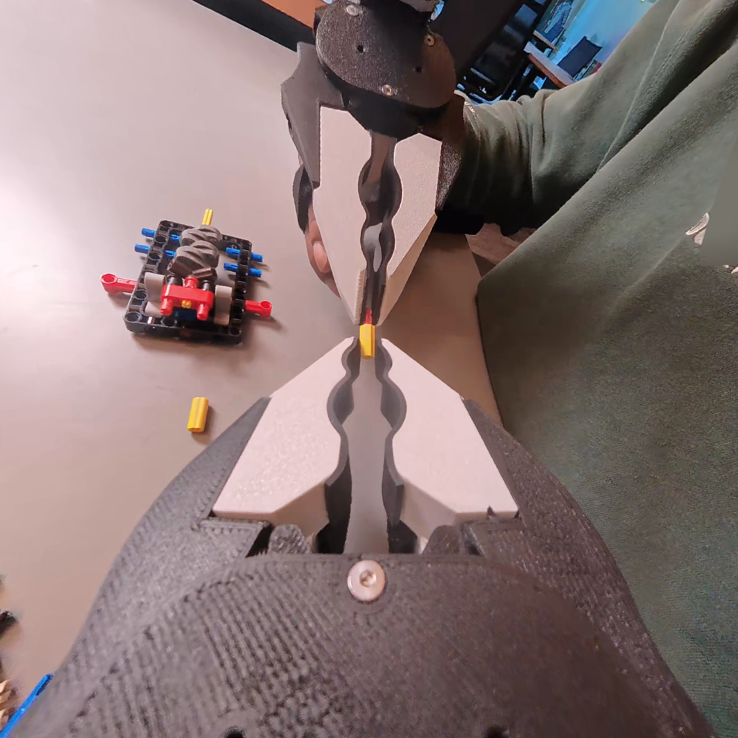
**Question:** Which has more distance from the camera: the table at 120,120 or the loose yellow connector at 198,414?
**Answer:** table

**Question:** Please determine how far apart the table at 120,120 and the spot at pixel 442,349 are. I need it in mm.
**Answer:** 317

**Question:** What's the camera's distance to the spot at pixel 127,629 (mm)?
**Answer:** 48

**Question:** Depth of the spot at pixel 696,354 from the viewer (mm)?
**Answer:** 158

**Question:** Looking at this photo, what's the depth of the spot at pixel 442,349 (mm)?
**Answer:** 257

